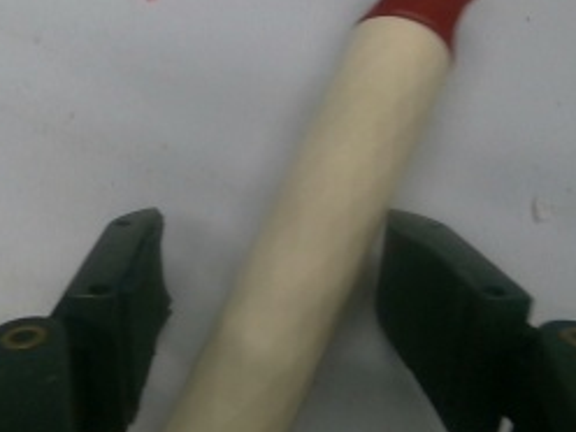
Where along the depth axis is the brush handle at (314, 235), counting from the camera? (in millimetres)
around 101 millimetres
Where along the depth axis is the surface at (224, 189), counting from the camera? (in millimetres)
around 117 millimetres
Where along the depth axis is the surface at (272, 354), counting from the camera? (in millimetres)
around 93 millimetres
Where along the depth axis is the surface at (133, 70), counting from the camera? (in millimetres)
around 125 millimetres
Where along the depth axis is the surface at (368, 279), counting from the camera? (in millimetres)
around 104 millimetres
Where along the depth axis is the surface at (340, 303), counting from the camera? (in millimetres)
around 89 millimetres
